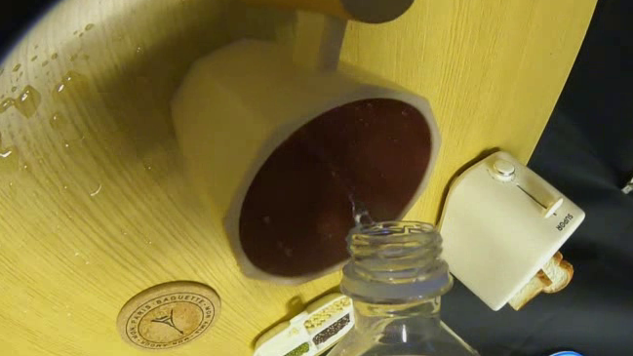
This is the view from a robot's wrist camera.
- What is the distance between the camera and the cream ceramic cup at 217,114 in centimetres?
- 10 cm.
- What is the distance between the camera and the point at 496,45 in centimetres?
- 27 cm.
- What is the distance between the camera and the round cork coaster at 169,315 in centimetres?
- 21 cm.
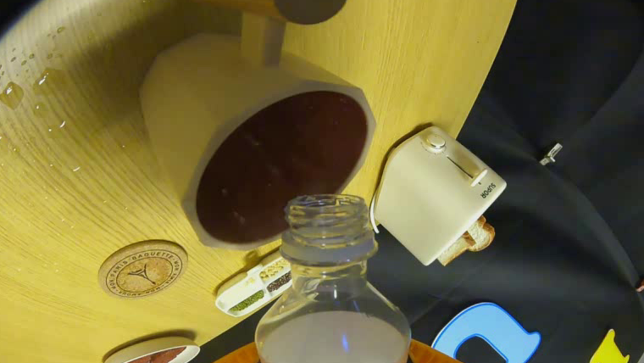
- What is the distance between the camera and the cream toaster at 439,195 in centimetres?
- 34 cm.
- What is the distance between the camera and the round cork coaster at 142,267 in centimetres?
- 20 cm.
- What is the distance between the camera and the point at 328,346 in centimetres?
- 8 cm.
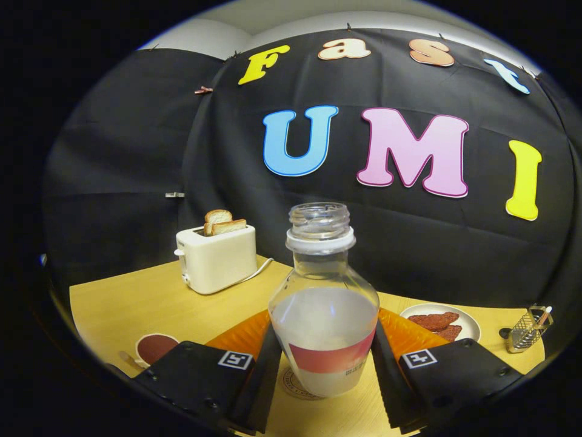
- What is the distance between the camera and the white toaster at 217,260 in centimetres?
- 45 cm.
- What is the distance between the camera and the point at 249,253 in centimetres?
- 53 cm.
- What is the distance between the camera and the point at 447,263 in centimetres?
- 43 cm.
